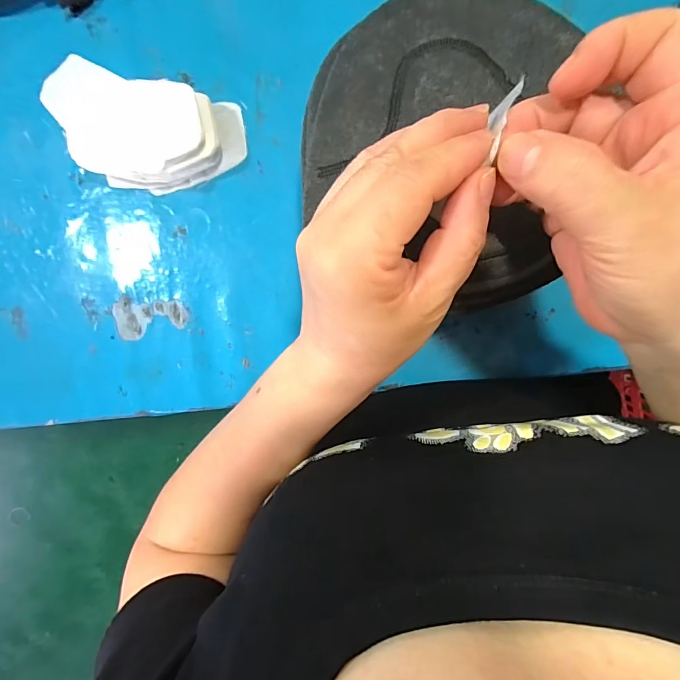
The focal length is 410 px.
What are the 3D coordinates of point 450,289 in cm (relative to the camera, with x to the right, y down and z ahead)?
(4.6, -2.0, 17.4)

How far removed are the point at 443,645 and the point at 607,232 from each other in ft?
0.52

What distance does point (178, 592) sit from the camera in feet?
0.72

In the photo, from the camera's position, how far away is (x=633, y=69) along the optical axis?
0.15 meters

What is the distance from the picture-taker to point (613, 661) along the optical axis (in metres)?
0.13

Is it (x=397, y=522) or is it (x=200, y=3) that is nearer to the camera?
(x=397, y=522)

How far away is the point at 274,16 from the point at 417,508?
352 millimetres

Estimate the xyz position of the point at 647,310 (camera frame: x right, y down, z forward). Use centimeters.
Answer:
(11.5, -1.1, 15.7)

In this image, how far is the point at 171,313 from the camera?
1.112 ft

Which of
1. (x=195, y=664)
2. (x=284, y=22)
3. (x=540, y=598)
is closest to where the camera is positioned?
(x=540, y=598)

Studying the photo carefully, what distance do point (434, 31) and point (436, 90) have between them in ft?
0.12

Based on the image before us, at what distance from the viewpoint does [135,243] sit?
34.0cm

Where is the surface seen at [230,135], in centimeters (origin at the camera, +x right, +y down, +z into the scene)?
(-8.4, -15.6, 32.4)

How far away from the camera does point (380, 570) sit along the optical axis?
0.537 feet

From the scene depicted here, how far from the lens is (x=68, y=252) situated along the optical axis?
341mm

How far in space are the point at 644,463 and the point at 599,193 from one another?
118 millimetres

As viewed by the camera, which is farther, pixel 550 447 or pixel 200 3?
pixel 200 3

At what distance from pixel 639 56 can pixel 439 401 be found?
0.22 metres

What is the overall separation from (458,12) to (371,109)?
74mm

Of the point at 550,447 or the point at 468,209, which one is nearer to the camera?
the point at 468,209

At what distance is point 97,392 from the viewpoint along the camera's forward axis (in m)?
0.35

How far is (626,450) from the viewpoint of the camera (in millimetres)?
185

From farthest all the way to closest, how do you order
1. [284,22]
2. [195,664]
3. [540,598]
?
[284,22]
[195,664]
[540,598]
